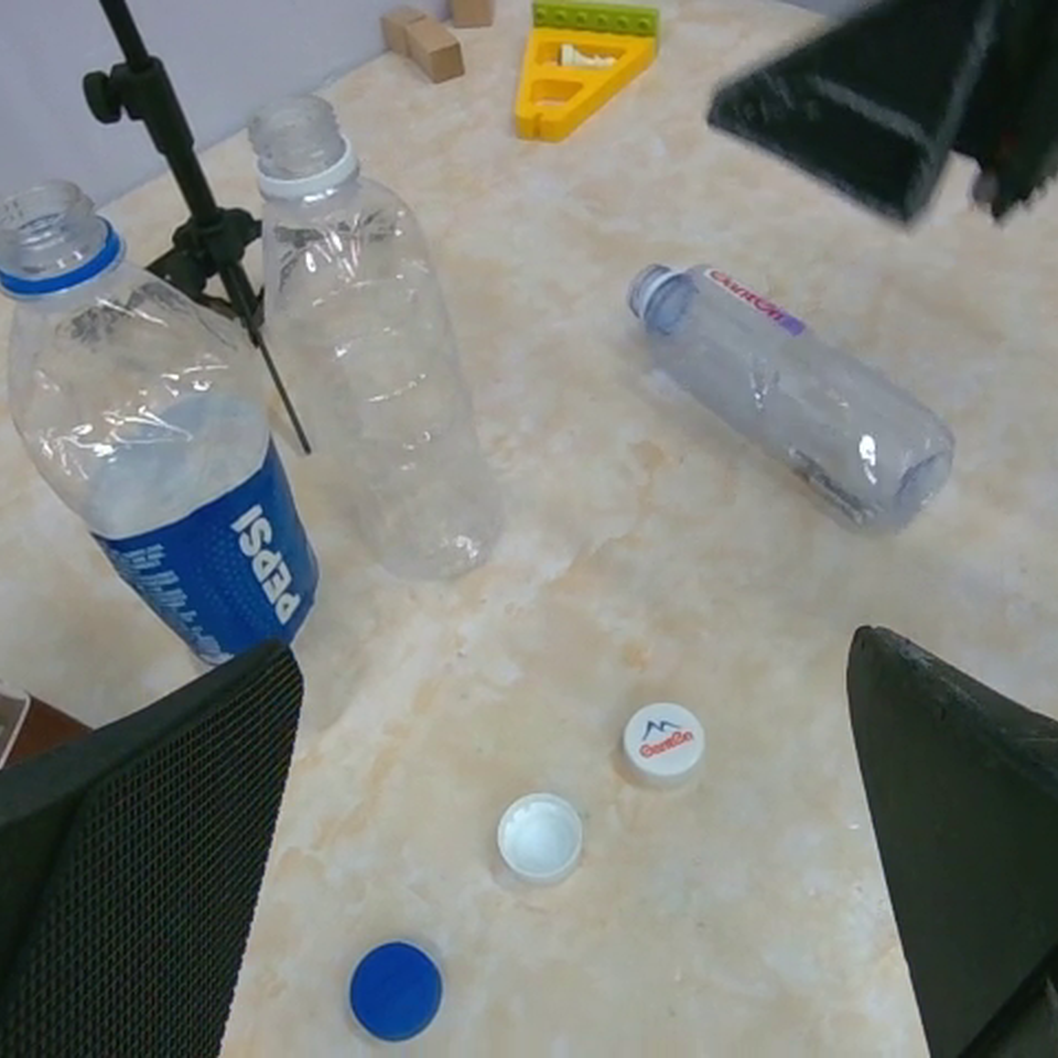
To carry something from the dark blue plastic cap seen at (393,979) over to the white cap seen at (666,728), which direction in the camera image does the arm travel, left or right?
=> right
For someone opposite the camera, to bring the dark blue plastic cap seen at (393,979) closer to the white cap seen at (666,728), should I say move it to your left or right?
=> left
